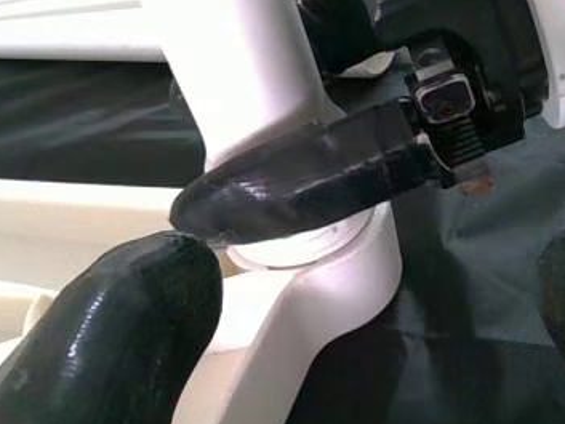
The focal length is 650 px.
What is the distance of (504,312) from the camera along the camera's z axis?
0.197 metres

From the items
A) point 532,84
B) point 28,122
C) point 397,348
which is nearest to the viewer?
point 532,84

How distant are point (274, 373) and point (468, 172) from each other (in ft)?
0.260

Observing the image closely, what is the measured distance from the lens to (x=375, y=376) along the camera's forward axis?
19.4cm

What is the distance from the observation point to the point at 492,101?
0.152 metres

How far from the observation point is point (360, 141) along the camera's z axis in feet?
0.498

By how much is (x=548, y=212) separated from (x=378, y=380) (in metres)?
0.090

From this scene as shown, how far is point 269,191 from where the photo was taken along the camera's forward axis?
15.9 centimetres

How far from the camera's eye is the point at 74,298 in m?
0.076

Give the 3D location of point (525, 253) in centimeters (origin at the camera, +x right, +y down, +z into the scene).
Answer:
(8.2, 1.4, 21.3)

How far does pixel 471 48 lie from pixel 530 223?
98 millimetres

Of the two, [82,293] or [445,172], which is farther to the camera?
[445,172]

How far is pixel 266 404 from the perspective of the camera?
182mm

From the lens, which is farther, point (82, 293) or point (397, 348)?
point (397, 348)

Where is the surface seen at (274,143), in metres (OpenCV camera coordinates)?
(-0.002, -0.017, 0.163)

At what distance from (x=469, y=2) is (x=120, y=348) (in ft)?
0.363

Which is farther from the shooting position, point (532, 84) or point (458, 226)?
point (458, 226)

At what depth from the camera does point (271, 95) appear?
6.55 inches

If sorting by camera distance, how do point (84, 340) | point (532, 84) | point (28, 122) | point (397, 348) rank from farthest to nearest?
1. point (28, 122)
2. point (397, 348)
3. point (532, 84)
4. point (84, 340)

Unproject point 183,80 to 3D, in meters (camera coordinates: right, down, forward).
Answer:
(-0.026, -0.035, 0.173)

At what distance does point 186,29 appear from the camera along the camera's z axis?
162 mm

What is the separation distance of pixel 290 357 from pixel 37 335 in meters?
0.129
